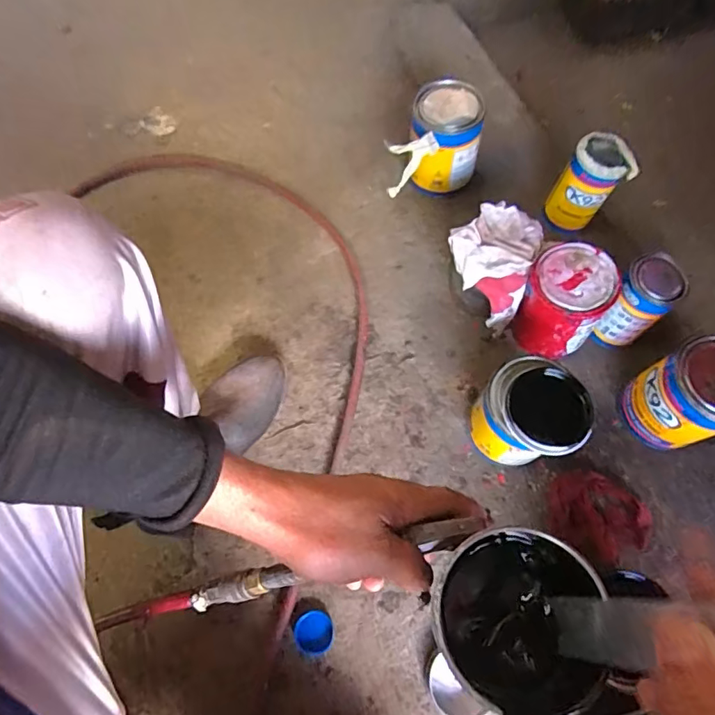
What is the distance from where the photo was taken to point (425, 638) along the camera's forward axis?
60.7 cm

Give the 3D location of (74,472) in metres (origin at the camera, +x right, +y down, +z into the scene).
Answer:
(-0.137, 0.056, 0.253)

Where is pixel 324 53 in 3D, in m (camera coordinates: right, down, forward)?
(-0.066, -0.611, 1.051)

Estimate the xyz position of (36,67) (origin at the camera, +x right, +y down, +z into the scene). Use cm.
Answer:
(-66.6, -60.2, 108.9)

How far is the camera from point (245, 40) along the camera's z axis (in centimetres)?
108.9

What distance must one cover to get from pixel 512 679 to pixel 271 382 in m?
0.494

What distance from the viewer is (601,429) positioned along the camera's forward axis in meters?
0.708

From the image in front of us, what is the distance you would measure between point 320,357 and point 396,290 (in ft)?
0.507

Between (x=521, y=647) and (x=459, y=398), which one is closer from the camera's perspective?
(x=521, y=647)

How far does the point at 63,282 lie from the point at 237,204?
60.7 centimetres

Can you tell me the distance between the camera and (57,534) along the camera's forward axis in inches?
12.96

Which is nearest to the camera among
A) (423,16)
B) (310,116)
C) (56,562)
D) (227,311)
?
(56,562)

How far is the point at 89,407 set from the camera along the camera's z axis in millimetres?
256

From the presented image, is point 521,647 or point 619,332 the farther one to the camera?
point 619,332

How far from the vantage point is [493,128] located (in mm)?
898

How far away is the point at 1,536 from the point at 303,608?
0.393 m

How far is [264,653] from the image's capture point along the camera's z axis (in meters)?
0.588

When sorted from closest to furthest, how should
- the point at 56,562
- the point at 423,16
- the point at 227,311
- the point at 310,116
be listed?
the point at 56,562 < the point at 227,311 < the point at 310,116 < the point at 423,16

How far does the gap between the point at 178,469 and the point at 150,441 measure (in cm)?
2.0

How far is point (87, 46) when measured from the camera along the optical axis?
1084 mm

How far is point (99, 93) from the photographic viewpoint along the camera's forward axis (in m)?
1.117

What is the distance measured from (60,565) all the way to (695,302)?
40.15 inches
